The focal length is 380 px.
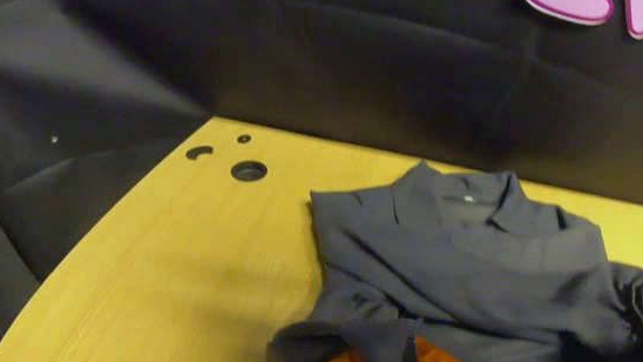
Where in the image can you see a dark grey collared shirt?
[493,273]

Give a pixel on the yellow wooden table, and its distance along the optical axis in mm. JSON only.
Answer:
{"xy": [140, 320], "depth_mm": 317}

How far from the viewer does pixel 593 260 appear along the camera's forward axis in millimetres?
401

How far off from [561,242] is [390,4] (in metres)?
0.42

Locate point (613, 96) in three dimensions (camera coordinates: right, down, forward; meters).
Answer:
(0.387, -0.132, 0.383)

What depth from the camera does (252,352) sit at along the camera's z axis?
306 mm

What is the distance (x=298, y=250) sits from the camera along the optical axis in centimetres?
41.8

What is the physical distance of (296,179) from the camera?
0.54 metres

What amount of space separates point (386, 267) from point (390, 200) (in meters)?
0.17

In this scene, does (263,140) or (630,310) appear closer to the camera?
(630,310)

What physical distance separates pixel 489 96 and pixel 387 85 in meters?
0.14

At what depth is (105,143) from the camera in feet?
2.06

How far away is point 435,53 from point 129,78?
1.689 feet

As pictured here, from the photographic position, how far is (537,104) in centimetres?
43.8

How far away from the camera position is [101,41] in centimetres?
53.8

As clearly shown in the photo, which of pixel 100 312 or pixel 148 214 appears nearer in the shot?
pixel 100 312

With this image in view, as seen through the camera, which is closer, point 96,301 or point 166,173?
point 96,301

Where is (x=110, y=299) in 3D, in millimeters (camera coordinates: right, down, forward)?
(-227, 136, 332)

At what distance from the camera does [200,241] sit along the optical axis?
1.374 feet
